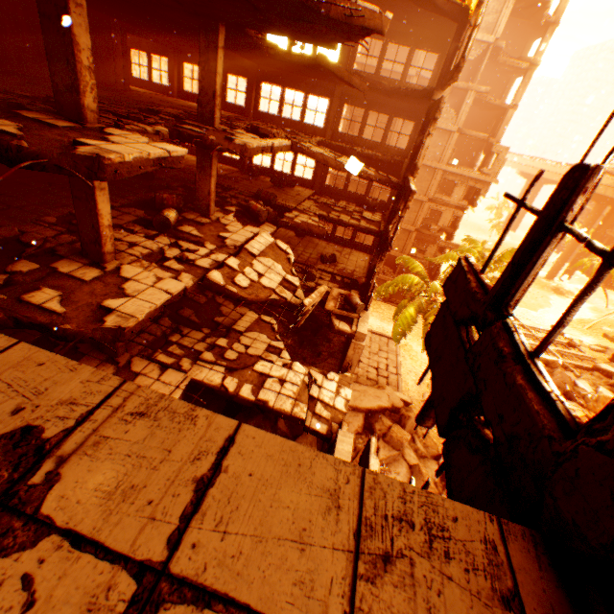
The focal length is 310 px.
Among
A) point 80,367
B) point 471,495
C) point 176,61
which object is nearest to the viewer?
point 80,367

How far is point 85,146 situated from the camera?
14.7ft

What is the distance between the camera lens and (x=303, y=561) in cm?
98

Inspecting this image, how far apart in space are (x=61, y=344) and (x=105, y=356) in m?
1.29

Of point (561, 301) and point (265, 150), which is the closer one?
point (265, 150)

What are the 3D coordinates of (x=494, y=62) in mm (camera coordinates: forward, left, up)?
(28156, -17202, 22393)

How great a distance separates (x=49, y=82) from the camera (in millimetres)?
10828

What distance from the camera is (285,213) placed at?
15.4m

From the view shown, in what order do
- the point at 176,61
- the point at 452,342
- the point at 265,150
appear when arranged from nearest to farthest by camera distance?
1. the point at 452,342
2. the point at 265,150
3. the point at 176,61

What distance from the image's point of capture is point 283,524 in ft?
3.44

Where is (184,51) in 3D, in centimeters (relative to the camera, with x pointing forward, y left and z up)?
(1784, 711, 1486)

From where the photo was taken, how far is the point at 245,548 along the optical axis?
97cm

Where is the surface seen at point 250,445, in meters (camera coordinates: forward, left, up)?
(1.26, 0.23, -0.57)

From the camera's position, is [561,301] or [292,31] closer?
[292,31]

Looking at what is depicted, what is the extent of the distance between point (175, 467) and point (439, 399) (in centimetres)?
255

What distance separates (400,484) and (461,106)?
34.1 metres

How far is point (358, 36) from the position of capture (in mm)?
6516

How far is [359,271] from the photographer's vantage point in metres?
18.2

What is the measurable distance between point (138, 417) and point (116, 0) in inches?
533

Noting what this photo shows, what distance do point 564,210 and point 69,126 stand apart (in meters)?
7.20

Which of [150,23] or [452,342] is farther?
[150,23]

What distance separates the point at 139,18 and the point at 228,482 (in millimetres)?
16690

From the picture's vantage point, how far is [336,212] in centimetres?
1694
